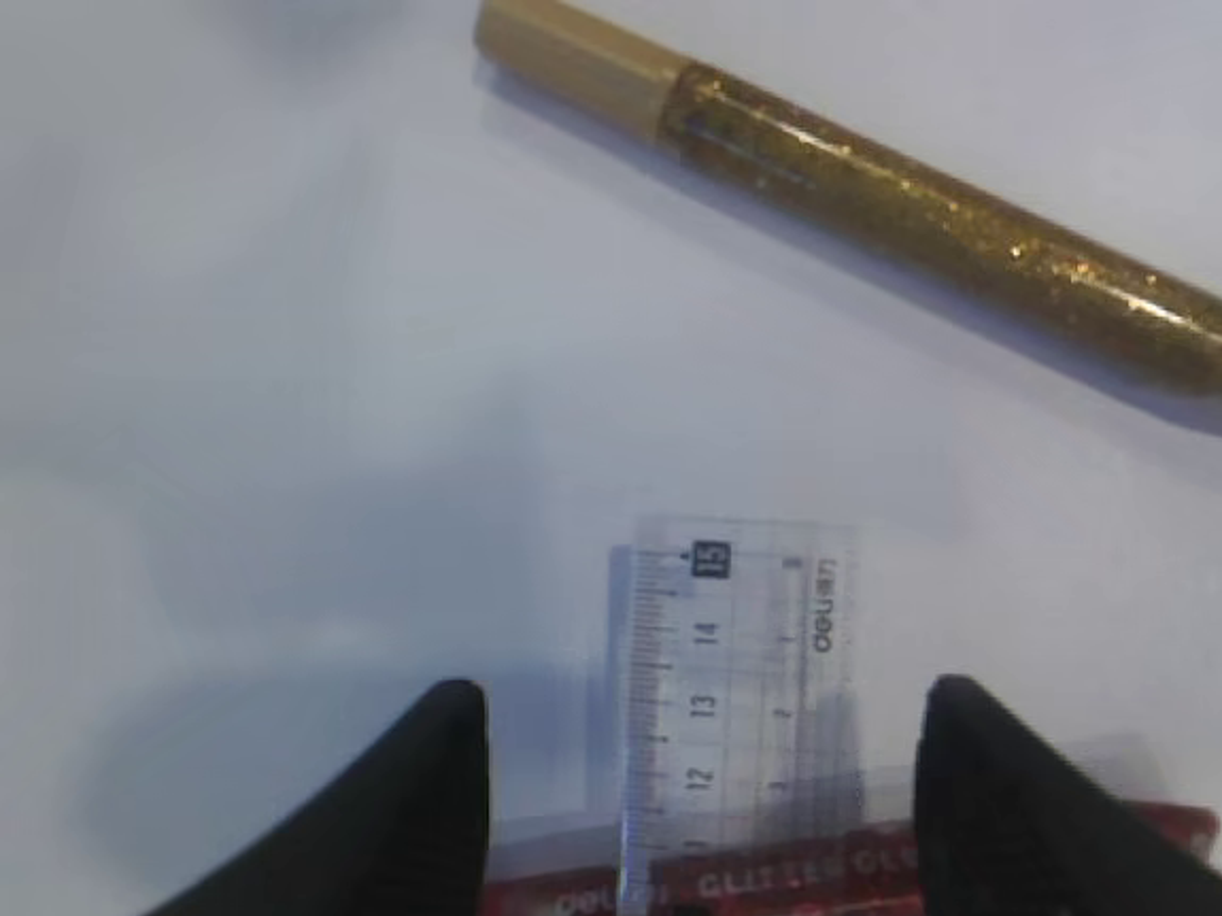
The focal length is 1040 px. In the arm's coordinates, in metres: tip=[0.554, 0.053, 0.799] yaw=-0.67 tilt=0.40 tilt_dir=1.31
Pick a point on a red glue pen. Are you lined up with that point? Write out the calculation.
Red glue pen: at (851, 889)
Where the gripper would land: (725, 708)
Offset right in the image ≈ 0.016 m
Offset up in the image ≈ -0.025 m
Image right, in the arm's axes = (cos(yaw), sin(yaw)) = (cos(-0.67), sin(-0.67)) = (0.784, -0.621)
Image up, in the arm's axes = (-sin(yaw), cos(yaw)) = (0.621, 0.784)
Move = offset right × image right + offset up × image up = 0.016 × (0.784, -0.621) + (-0.025) × (0.621, 0.784) = (-0.003, -0.030) m
New position = tip + move = (0.554, 0.053) + (-0.003, -0.030) = (0.551, 0.023) m
Distance to move = √((-0.003)² + (-0.030)²) = 0.030 m
Lined up (within 0.02 m)? 0.030 ≥ 0.02, so no
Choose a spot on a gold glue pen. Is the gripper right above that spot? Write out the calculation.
Gold glue pen: at (914, 200)
Where the gripper would land: (725, 708)
Offset right in the image ≈ 0.025 m
Offset up in the image ≈ 0.071 m
Image right, in the arm's axes = (cos(yaw), sin(yaw)) = (cos(-0.67), sin(-0.67)) = (0.784, -0.621)
Image up, in the arm's axes = (-sin(yaw), cos(yaw)) = (0.621, 0.784)
Move = offset right × image right + offset up × image up = 0.025 × (0.784, -0.621) + 0.071 × (0.621, 0.784) = (0.064, 0.040) m
New position = tip + move = (0.554, 0.053) + (0.064, 0.040) = (0.618, 0.093) m
Distance to move = √(0.064² + 0.040²) = 0.075 m
Lined up (within 0.02 m)? 0.075 ≥ 0.02, so no
